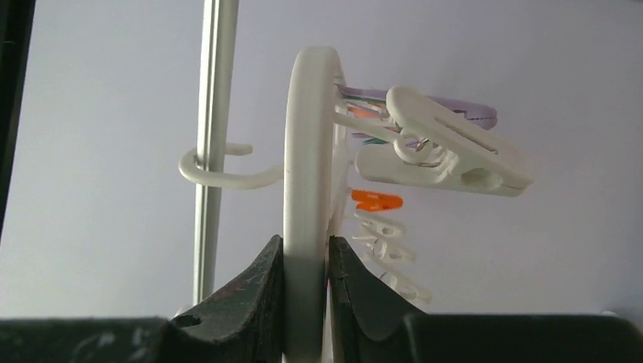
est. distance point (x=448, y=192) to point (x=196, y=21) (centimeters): 41.6
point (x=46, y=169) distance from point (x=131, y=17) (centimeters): 26.1
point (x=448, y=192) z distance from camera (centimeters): 54.1
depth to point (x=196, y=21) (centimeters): 53.7
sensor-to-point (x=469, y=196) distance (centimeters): 54.0
